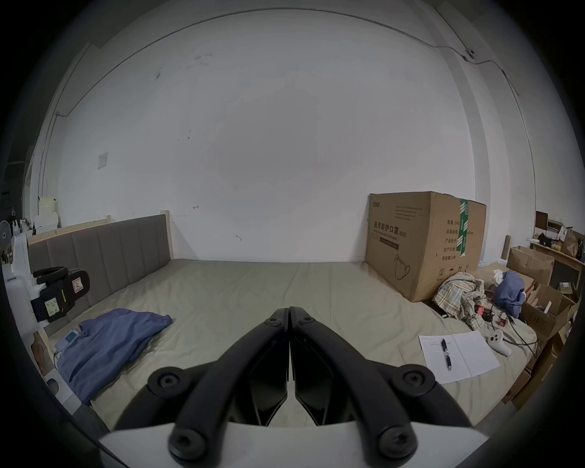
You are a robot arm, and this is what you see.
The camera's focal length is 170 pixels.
If I'm looking through this camera, how far away is point (342, 332)? Roughly is fine.
49 cm.

Which is further into the scene, point (375, 135) or point (195, 306)?
Point (375, 135).

point (283, 272) or point (219, 244) nearer to camera
Point (283, 272).

How far off is point (256, 106) from whoever took this picture? Roughly is fine.
100 cm.

